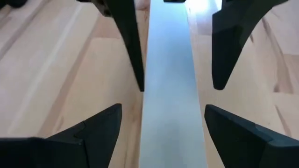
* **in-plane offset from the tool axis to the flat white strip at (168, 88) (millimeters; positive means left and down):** (-7, 0)
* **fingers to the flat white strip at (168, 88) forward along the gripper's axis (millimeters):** 45
